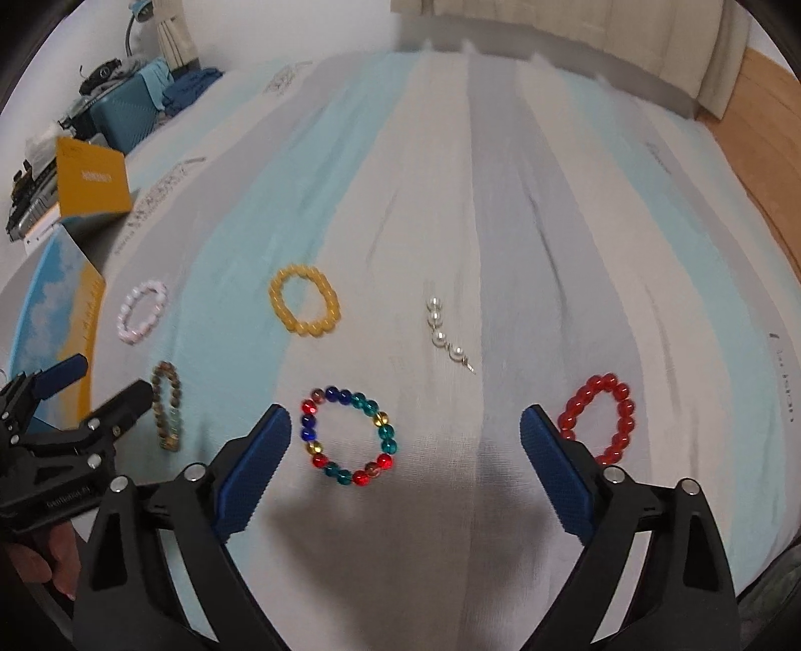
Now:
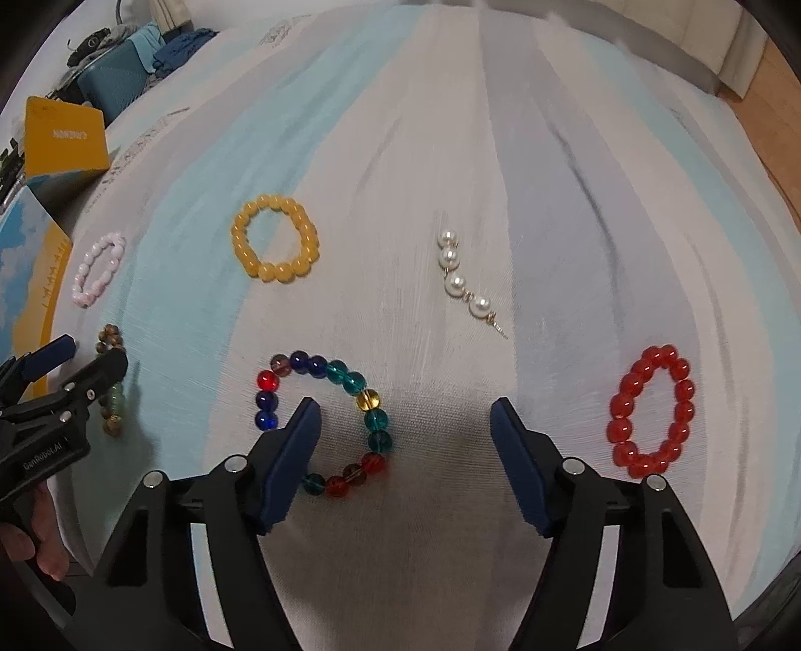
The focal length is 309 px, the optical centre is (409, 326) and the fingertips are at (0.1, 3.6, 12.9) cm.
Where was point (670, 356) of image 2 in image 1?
[611, 382]
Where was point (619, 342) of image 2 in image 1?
[566, 374]
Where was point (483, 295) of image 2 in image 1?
[460, 344]
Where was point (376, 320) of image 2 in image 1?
[384, 365]
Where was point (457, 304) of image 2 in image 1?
[441, 352]
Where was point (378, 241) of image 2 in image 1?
[383, 305]
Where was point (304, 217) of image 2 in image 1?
[326, 284]
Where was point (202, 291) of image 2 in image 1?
[250, 340]
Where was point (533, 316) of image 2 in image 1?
[497, 358]
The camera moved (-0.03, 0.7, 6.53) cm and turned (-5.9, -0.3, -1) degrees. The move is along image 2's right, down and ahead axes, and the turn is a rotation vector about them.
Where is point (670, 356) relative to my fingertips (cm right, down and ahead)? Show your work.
Match in image 1: (611, 382)
Lens distortion: too large to triangulate
Depth: about 13.5 cm
Right of the camera: about 15.7 cm
Down from the camera: about 1.8 cm
From the fingertips = (right, down, depth) - fingertips = (15.7, 1.8, 13.5) - (0.1, 3.6, 12.9) = (15.6, -1.8, 0.6) cm
Would closing now pinch that exact spot? no
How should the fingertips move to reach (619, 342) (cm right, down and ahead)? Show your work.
Match in image 1: (566, 374)
Lens distortion: too large to triangulate
Depth: about 14.3 cm
Right of the camera: about 11.7 cm
Down from the camera: about 0.9 cm
From the fingertips = (right, down, depth) - fingertips = (11.7, 0.9, 14.3) - (0.1, 3.6, 12.9) = (11.6, -2.7, 1.4) cm
Would closing now pinch that exact spot? no
